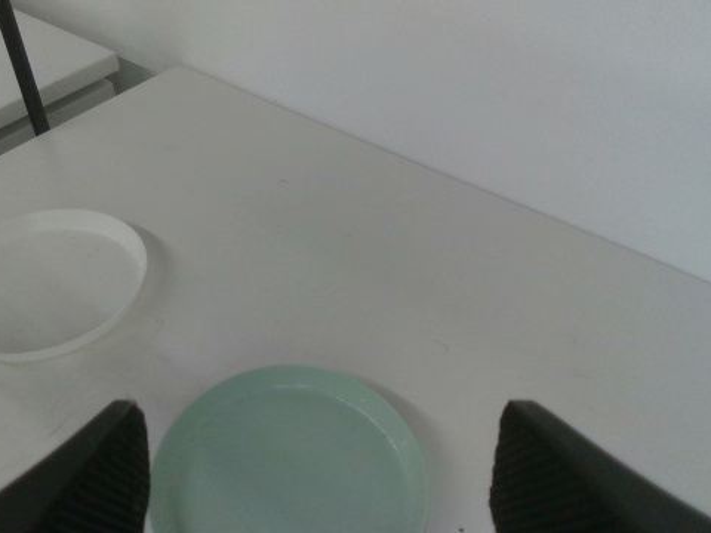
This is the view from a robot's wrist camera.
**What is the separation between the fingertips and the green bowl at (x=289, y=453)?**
37.7 cm

